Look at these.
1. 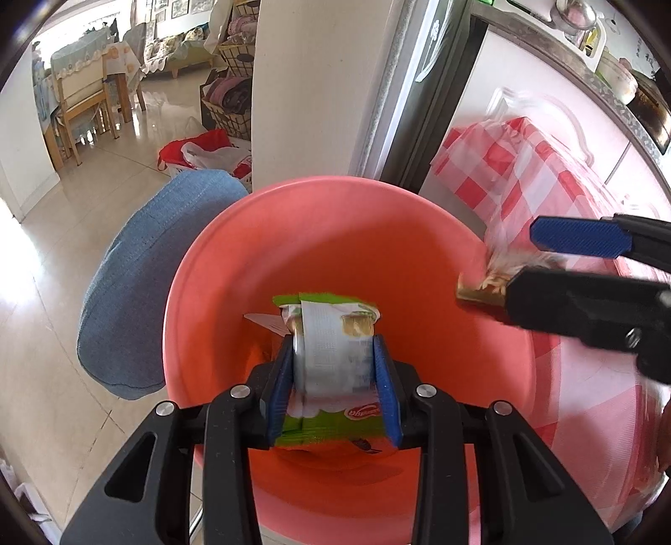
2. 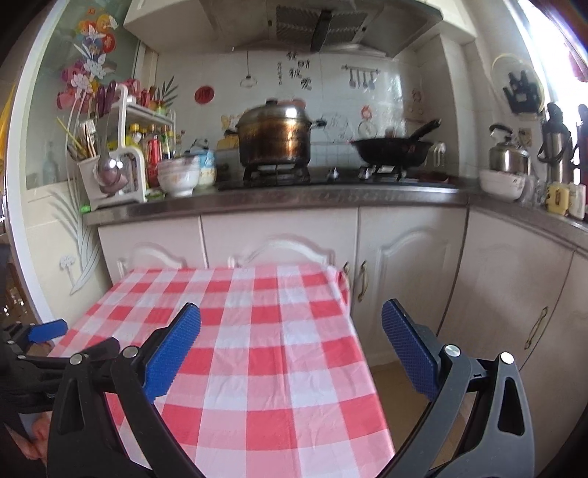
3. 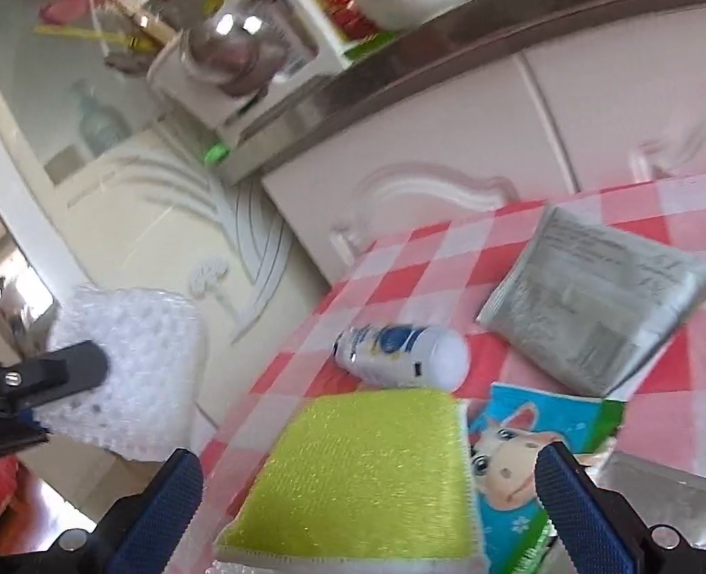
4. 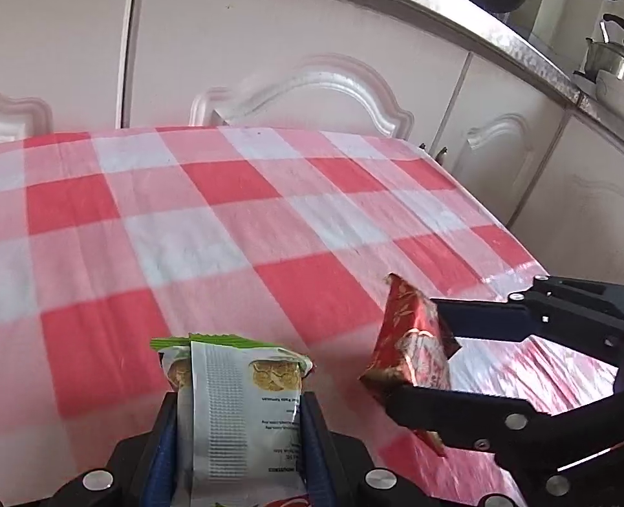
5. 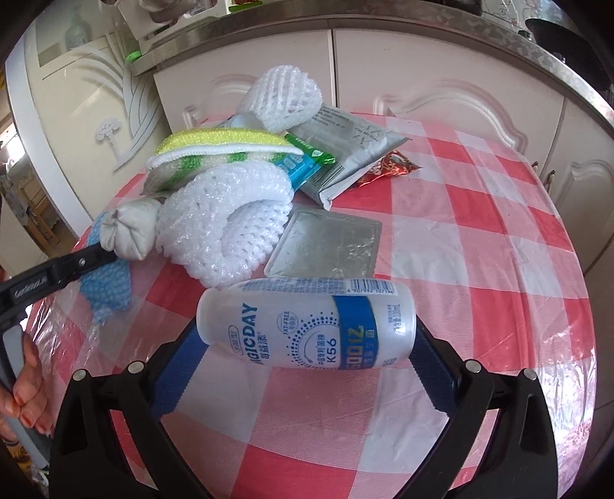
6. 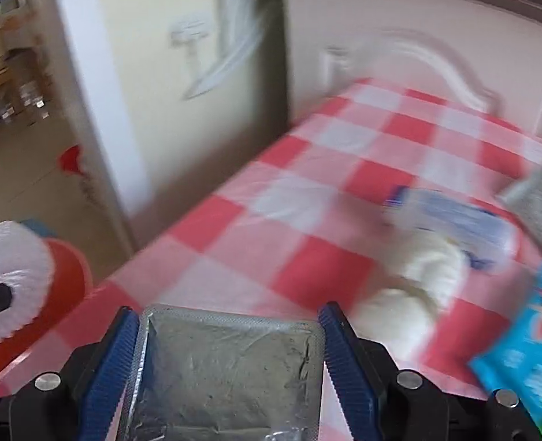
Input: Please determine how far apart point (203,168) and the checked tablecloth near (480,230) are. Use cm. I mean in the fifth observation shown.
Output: 19.1cm
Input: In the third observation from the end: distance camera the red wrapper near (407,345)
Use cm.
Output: 14.6cm
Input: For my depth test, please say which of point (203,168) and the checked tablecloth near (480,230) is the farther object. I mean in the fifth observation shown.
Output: The checked tablecloth near (480,230)
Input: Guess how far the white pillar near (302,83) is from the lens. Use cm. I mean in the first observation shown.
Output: 26.4cm
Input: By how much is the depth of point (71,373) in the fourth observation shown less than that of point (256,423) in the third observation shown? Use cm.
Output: 20.4cm
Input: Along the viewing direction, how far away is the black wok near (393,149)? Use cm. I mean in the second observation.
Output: 64.0cm
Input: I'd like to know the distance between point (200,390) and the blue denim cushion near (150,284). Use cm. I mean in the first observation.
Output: 12.0cm
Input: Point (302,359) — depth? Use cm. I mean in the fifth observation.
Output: 8.0cm
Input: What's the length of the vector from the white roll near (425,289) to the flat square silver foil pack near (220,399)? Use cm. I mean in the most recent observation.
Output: 13.6cm
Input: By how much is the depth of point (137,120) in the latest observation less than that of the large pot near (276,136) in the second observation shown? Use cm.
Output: 18.5cm
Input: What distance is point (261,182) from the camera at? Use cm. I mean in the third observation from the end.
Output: 28.2cm
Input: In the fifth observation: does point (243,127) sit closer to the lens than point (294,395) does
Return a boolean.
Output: False
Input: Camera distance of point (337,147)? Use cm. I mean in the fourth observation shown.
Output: 38.2cm
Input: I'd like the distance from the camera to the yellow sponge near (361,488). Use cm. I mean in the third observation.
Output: 13.7cm
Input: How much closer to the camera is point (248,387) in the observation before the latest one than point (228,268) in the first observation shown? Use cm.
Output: 5.7cm
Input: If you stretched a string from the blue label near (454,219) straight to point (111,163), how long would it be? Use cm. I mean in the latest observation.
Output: 38.6cm
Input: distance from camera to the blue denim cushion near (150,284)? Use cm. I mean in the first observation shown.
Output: 16.8cm
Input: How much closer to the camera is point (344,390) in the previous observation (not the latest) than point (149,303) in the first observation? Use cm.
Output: 7.6cm
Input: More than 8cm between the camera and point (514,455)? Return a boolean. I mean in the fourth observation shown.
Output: True
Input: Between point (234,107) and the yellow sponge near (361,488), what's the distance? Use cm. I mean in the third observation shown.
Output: 46.4cm
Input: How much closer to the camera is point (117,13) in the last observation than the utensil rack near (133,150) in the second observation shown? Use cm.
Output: 11.7cm
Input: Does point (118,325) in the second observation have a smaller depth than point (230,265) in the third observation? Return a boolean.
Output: True
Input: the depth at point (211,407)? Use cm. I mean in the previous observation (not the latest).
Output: 9.0cm
